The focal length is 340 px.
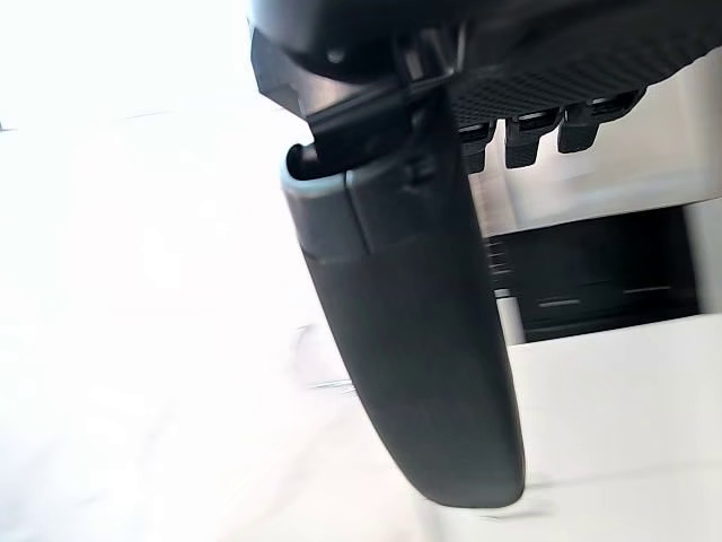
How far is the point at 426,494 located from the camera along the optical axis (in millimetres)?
85

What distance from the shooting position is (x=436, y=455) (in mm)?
73

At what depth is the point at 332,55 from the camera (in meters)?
0.043

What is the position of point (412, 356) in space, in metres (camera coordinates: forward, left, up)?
(0.060, -0.008, -0.014)

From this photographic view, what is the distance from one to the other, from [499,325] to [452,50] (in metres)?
0.044

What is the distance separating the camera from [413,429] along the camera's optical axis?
6.9 cm

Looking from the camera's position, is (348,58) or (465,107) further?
(465,107)

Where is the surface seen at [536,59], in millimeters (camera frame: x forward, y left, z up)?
(49, -24, 31)

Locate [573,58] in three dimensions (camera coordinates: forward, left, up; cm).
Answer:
(5.0, -3.0, 3.2)

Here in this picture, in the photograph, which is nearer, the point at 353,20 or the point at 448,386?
the point at 353,20

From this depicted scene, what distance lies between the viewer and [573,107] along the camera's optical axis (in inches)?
4.36

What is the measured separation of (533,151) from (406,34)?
13.8 centimetres

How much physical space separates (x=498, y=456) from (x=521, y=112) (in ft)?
0.244

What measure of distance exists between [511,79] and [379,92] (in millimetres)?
24

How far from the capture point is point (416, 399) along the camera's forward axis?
2.56 inches

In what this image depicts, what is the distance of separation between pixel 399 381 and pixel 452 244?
0.091 feet

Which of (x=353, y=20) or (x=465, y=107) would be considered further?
(x=465, y=107)

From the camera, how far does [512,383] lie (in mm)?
68

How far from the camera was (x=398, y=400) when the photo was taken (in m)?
0.066

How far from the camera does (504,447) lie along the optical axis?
0.235 ft
